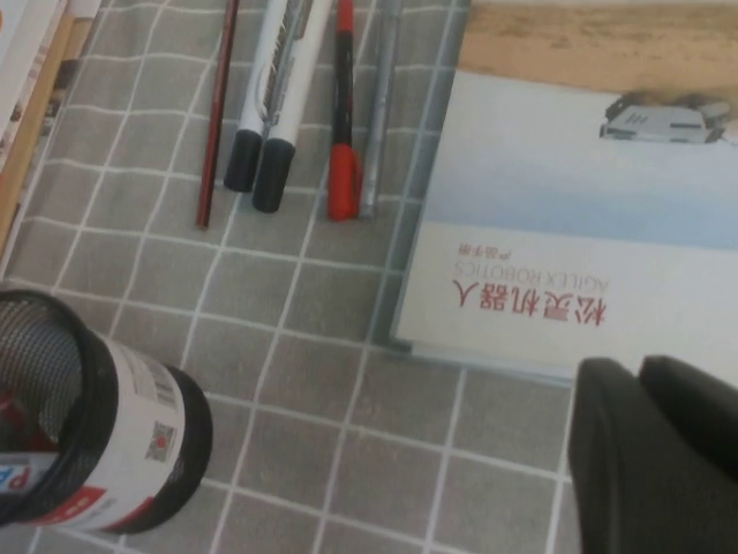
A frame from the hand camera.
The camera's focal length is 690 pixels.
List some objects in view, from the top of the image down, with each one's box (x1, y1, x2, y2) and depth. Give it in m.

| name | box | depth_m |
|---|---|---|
| gray pen | [359, 0, 402, 219] | 0.389 |
| red and black marker | [327, 0, 361, 222] | 0.356 |
| white marker with black cap | [253, 0, 332, 214] | 0.376 |
| white marker with black cap | [224, 0, 289, 192] | 0.379 |
| white book | [394, 3, 738, 384] | 0.306 |
| black mesh pen holder | [0, 291, 212, 533] | 0.280 |

